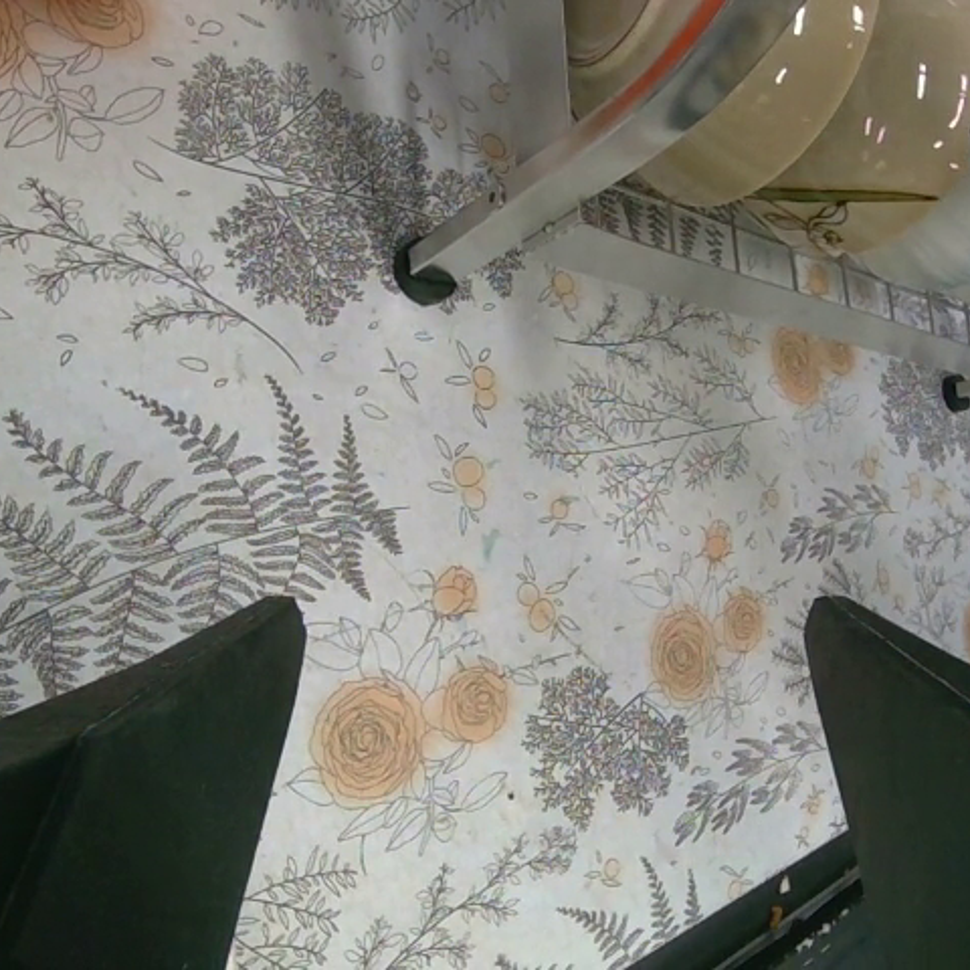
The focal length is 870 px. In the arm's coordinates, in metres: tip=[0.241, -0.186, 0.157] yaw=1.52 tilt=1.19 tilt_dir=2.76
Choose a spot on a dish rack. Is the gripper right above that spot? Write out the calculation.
Dish rack: pixel (570, 211)
Going straight down, the gripper lands at: (257, 629)
Offset right in the image ≈ 0.057 m
Offset up in the image ≈ 0.124 m
Image right, in the arm's axes = (cos(yaw), sin(yaw)) = (cos(1.52), sin(1.52)) = (0.051, 0.999)
Image up, in the arm's axes = (-sin(yaw), cos(yaw)) = (-0.999, 0.051)
Move = offset right × image right + offset up × image up = 0.057 × (0.051, 0.999) + 0.124 × (-0.999, 0.051) = (-0.121, 0.063) m
New position = tip + move = (0.241, -0.186) + (-0.121, 0.063) = (0.120, -0.123) m
Length of the move = √((-0.121)² + 0.063²) = 0.136 m
Lined up (within 0.02 m)? 0.136 ≥ 0.02, so no
